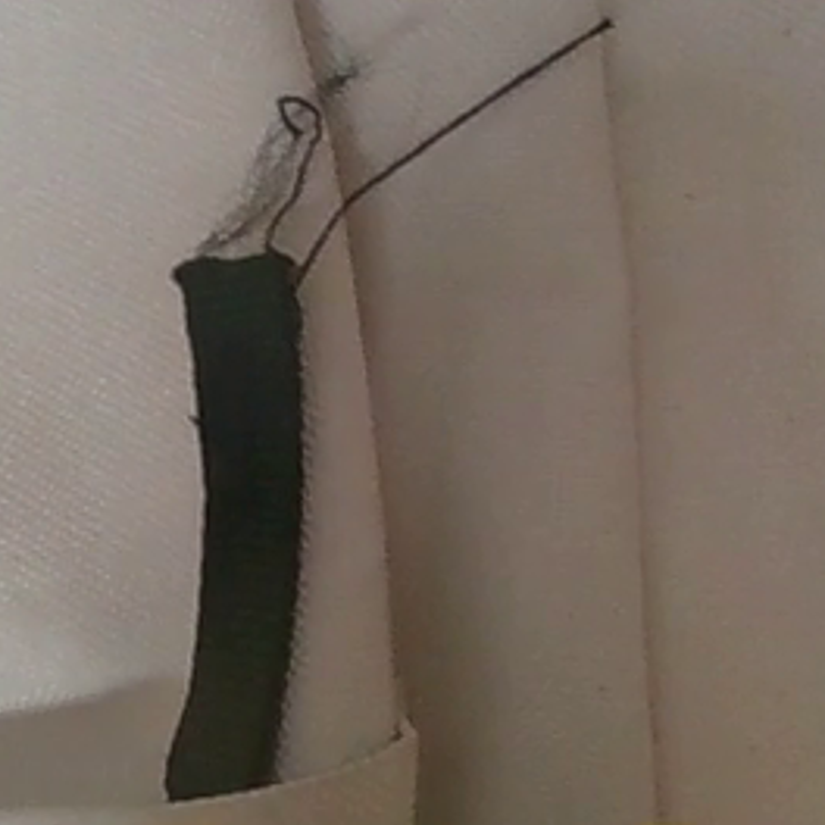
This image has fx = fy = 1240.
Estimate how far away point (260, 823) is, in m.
0.107
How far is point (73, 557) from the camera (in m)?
0.119
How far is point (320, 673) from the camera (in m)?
0.112
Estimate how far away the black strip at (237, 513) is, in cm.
11.1
